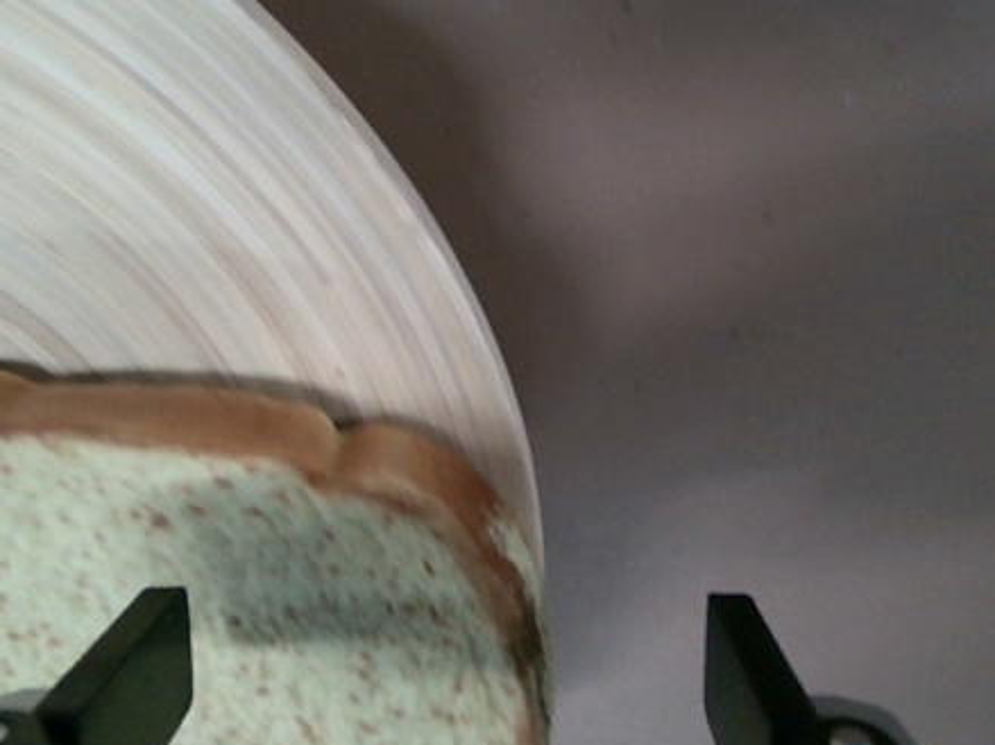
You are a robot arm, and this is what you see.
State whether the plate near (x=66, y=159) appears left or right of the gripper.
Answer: left
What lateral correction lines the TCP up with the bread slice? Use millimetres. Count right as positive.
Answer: -16
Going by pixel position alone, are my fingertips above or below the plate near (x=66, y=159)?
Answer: below
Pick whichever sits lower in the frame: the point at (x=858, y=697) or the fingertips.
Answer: the point at (x=858, y=697)
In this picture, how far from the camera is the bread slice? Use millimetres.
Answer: 150
